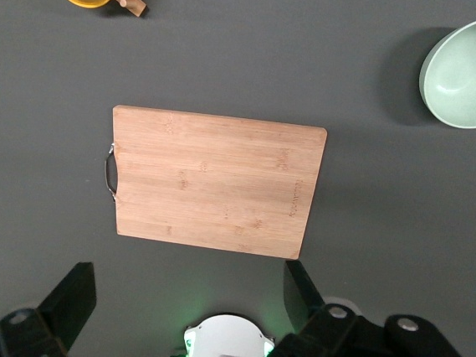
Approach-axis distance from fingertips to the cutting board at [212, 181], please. 368 millimeters
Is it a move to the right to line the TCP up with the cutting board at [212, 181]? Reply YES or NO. YES
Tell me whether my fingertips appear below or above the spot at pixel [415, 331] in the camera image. above
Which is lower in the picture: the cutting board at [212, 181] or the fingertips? the fingertips
